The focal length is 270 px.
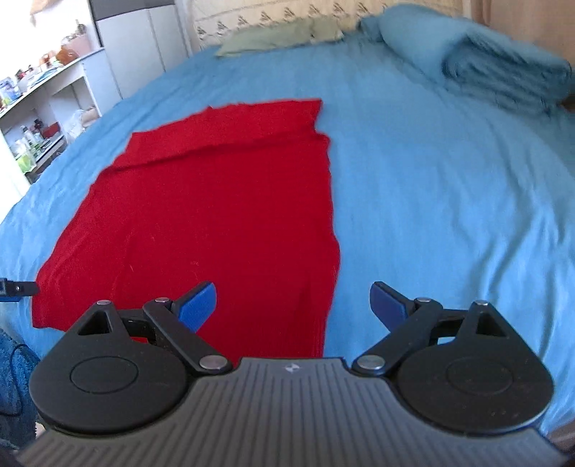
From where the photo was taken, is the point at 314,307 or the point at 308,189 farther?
the point at 308,189

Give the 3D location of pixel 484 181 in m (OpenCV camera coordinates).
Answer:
(0.274, -0.064, 0.306)

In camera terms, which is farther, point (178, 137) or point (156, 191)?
point (178, 137)

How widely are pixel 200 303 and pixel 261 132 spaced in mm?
403

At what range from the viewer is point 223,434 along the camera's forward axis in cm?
3.6

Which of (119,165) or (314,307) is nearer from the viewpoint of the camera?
(314,307)

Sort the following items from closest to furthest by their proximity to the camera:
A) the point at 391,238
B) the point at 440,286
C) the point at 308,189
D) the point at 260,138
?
the point at 440,286 < the point at 391,238 < the point at 308,189 < the point at 260,138

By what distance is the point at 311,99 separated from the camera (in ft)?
1.764

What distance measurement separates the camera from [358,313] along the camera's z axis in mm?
219

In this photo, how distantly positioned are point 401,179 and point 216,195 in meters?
0.250

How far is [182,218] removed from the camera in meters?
0.332

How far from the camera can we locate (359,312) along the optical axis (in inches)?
8.65

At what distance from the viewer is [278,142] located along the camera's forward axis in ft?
1.407

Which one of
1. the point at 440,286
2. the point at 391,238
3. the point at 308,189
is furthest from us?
the point at 308,189

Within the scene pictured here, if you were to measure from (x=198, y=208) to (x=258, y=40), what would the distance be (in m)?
1.245

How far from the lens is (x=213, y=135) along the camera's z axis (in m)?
0.484

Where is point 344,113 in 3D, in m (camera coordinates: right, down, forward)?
(0.103, -0.222, 0.487)

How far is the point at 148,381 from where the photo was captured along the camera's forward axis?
4.6 cm

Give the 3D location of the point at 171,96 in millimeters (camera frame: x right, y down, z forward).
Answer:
(-431, -472, 815)

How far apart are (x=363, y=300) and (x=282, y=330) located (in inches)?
2.99

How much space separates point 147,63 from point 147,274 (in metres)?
1.631

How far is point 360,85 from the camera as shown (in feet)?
1.929

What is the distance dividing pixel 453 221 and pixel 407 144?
17.1 cm
